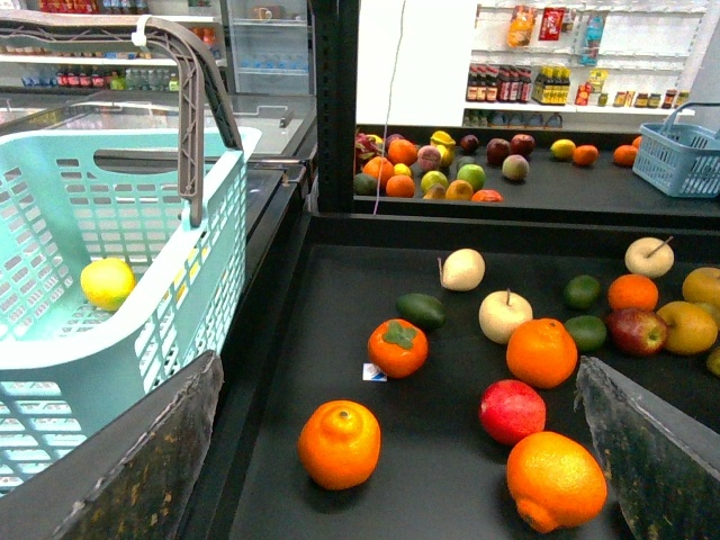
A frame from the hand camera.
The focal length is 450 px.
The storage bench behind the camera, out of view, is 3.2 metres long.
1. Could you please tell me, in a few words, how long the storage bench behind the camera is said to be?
3.2 metres
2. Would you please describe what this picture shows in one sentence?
A store-like scene shows various fruits spread on a black display surface, with a pale green basket on the left and shelves of bottles and packaged goods in the background.
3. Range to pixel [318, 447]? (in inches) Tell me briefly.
I'd estimate 18.5 inches.
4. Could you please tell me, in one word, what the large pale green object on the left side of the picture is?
Basket
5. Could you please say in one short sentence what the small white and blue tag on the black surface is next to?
The tag is next to an orange fruit with green leaves on top.
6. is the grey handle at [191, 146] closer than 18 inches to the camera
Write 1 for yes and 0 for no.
1
